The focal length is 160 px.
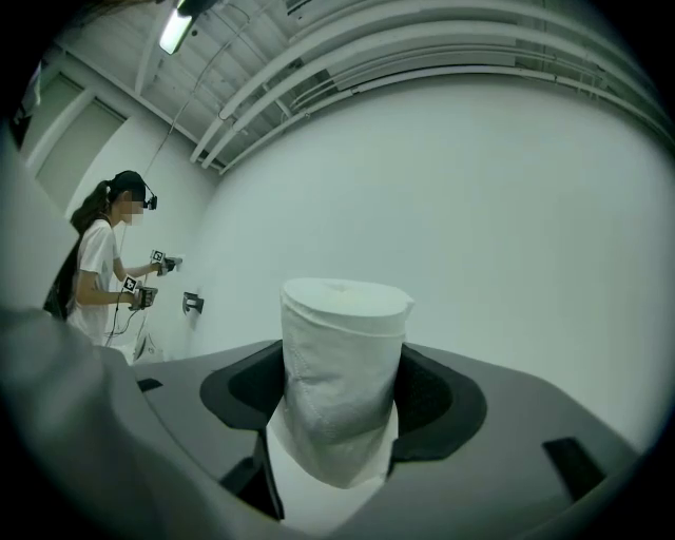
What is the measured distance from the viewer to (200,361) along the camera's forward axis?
0.154 ft

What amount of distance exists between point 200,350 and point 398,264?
3.757 ft

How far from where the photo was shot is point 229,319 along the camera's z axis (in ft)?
2.041

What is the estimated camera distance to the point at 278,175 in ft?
2.589

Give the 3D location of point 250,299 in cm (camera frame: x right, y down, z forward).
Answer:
(-34.8, 12.3, 58.1)

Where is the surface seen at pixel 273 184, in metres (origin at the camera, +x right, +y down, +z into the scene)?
(-0.355, -0.466, 0.785)

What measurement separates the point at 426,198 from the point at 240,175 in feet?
4.954

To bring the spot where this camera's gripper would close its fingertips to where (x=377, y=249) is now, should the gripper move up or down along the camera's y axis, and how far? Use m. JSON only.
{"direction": "up", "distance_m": 0.101}

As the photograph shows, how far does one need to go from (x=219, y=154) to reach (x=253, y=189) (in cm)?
135.3

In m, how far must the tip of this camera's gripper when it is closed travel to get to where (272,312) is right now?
0.458

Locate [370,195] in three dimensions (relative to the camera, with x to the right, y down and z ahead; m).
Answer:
(0.100, -0.223, 0.458)

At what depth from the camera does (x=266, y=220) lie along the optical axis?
690 mm

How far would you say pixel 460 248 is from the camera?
30.2 cm

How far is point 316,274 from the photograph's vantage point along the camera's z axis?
0.461m

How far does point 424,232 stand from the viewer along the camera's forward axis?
35.1cm

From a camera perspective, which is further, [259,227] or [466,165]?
[259,227]

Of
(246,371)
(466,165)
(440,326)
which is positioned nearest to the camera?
(246,371)

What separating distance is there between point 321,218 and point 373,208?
0.182 meters

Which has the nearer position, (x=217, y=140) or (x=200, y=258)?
(x=200, y=258)

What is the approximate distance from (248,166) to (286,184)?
85.7cm

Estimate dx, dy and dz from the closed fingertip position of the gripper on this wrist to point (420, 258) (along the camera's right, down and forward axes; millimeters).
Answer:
(195, -74, 233)

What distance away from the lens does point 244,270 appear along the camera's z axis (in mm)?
663

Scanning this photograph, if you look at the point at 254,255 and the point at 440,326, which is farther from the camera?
the point at 254,255

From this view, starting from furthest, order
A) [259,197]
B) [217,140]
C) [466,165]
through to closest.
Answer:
[217,140] → [259,197] → [466,165]

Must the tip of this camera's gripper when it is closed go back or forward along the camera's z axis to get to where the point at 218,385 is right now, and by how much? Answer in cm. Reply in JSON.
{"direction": "back", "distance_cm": 6.9}

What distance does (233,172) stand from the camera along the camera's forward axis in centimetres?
137.4

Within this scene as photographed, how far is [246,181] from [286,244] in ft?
2.957
